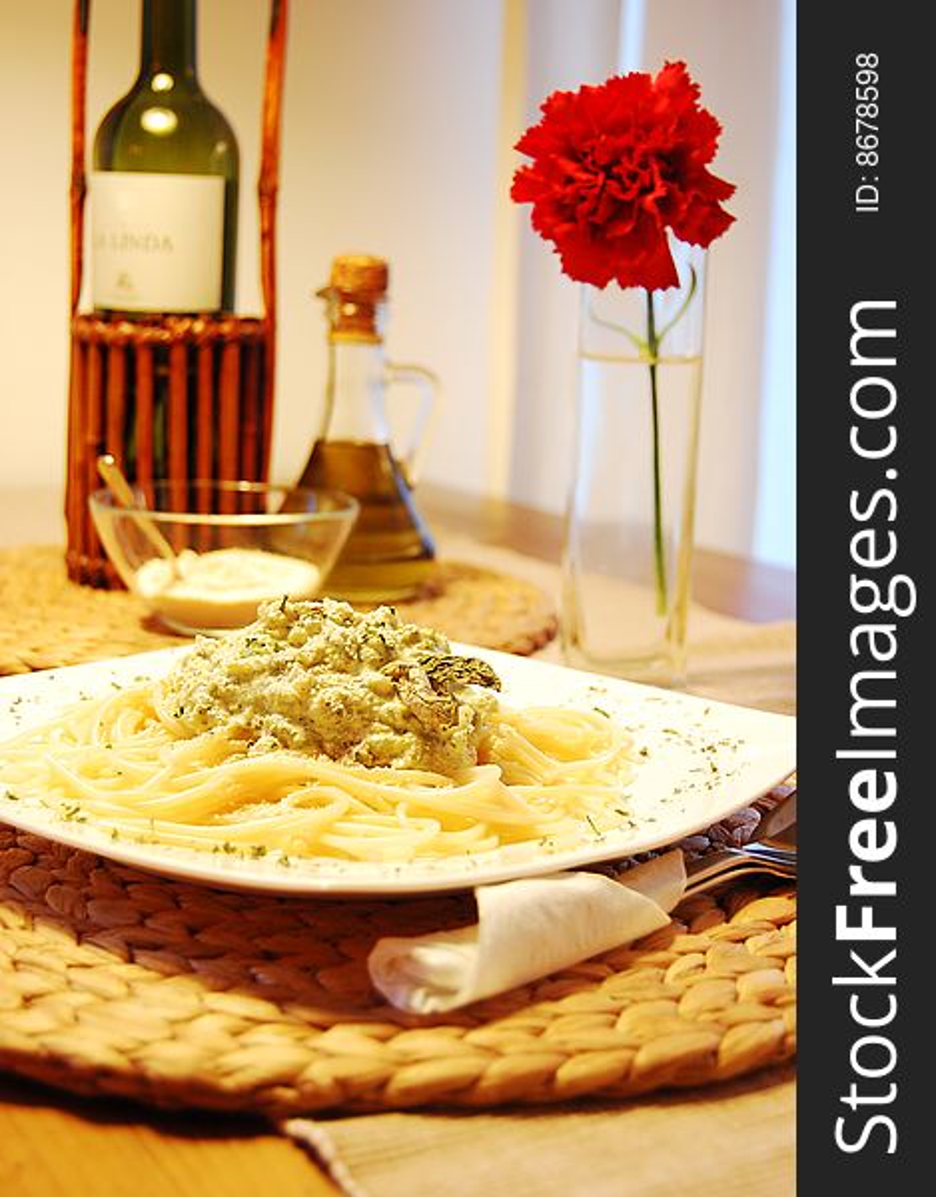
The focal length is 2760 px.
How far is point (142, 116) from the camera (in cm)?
135.3
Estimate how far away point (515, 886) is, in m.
0.84
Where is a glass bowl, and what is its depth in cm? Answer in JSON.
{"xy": [222, 547], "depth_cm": 128.7}
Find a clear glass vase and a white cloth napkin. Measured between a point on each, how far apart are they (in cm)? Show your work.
Clear glass vase: pixel (633, 477), depth ≈ 121.3 cm
White cloth napkin: pixel (527, 934), depth ≈ 83.5 cm
Gap in the image plane ≈ 16.4 cm
Depth gap = 121.3 − 83.5 = 37.8 cm
Distance = √(gap in the image plane² + depth gap²) = √(16.4² + 37.8²) = 41.2 cm
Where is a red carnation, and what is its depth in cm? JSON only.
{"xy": [623, 176], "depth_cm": 113.7}
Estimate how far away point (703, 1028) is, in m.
0.82
